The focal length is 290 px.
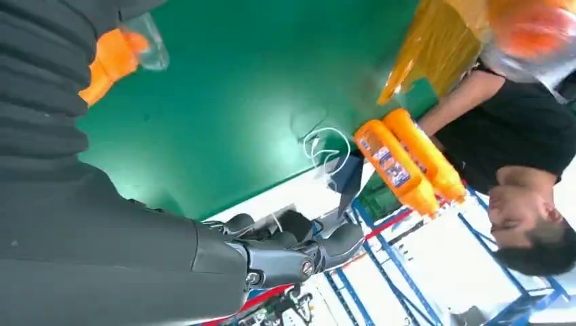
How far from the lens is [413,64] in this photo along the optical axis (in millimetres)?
562

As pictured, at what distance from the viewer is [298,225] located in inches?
44.46

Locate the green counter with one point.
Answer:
(258,89)

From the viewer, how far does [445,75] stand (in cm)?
48.8

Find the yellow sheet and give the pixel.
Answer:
[442,47]

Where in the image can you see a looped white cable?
(327, 145)

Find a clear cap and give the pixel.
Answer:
(156, 56)
